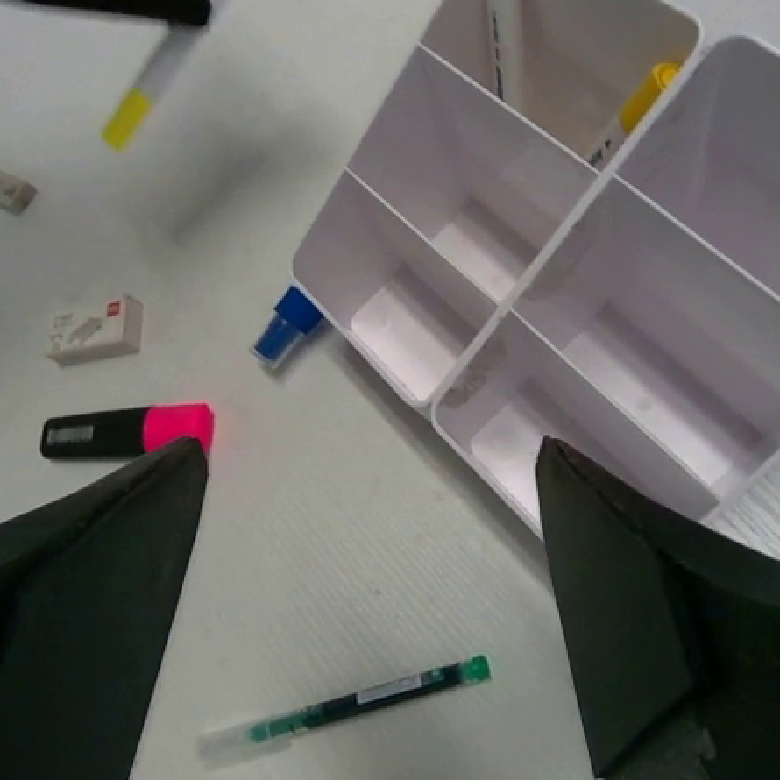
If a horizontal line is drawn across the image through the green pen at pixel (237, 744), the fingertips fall above it.
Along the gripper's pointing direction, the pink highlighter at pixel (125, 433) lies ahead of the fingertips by 5 inches.
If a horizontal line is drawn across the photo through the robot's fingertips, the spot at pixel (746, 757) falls below it.
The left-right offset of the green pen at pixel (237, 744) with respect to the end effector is 3 inches left.
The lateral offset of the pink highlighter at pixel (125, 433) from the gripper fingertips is 6 inches left.
